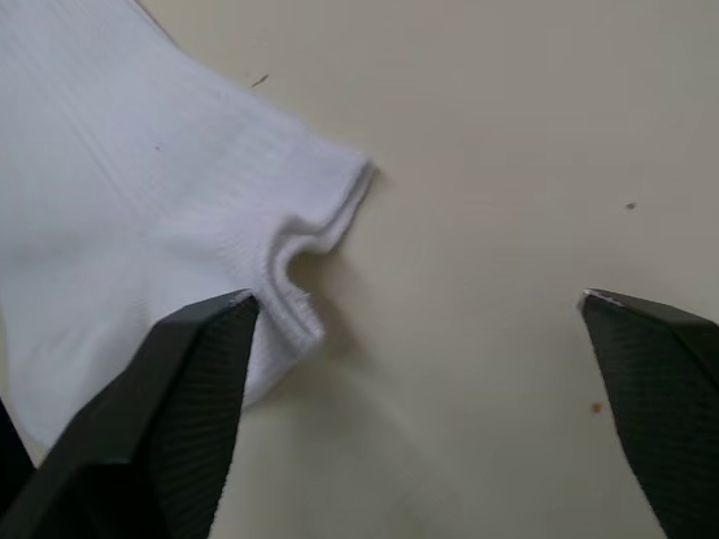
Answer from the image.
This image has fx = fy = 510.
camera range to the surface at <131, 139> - 14.3 centimetres
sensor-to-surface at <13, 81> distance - 16.6 centimetres
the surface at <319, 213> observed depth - 11.9 centimetres
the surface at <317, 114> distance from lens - 13.2 centimetres
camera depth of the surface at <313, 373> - 11.0 centimetres
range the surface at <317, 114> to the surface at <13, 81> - 10.9 centimetres
